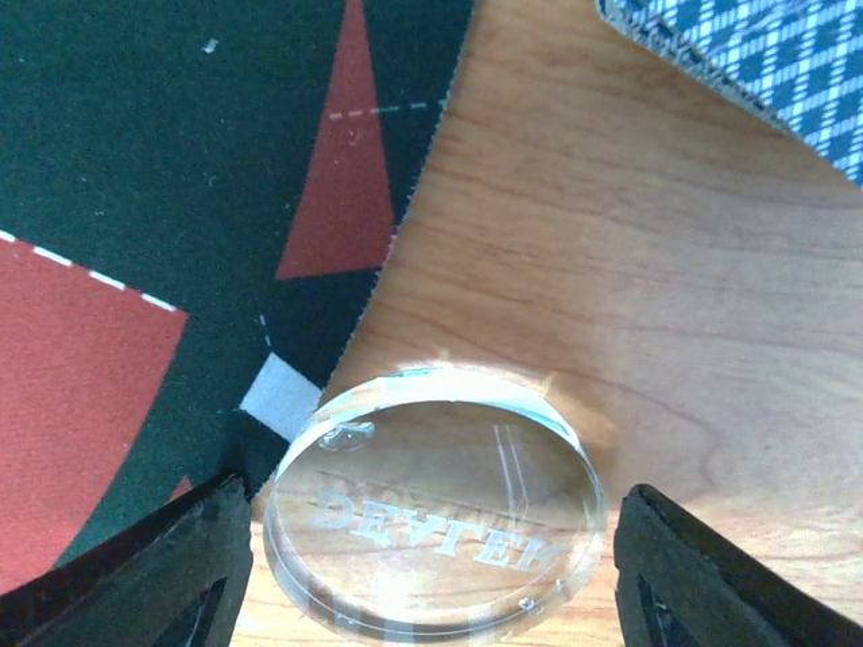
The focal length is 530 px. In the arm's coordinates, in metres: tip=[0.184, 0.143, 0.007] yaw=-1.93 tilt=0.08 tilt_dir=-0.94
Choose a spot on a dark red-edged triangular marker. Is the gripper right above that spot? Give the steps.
Dark red-edged triangular marker: pixel (343, 228)
Where the gripper would land: (439, 499)
Gap right in the image ≈ -0.013 m
Gap up in the image ≈ 0.051 m
Image right, in the arm's axes = (cos(yaw), sin(yaw)) = (cos(-1.93), sin(-1.93)) = (-0.352, -0.936)
Image up, in the arm's axes = (-sin(yaw), cos(yaw)) = (0.936, -0.352)
Move = gap right × image right + gap up × image up = -0.013 × (-0.352, -0.936) + 0.051 × (0.936, -0.352) = (0.052, -0.006) m
Target = tip + move = (0.184, 0.143) + (0.052, -0.006) = (0.236, 0.137) m
Distance to move = √(0.052² + (-0.006)²) = 0.052 m
Lined up (within 0.02 m)? 0.052 ≥ 0.02, so no
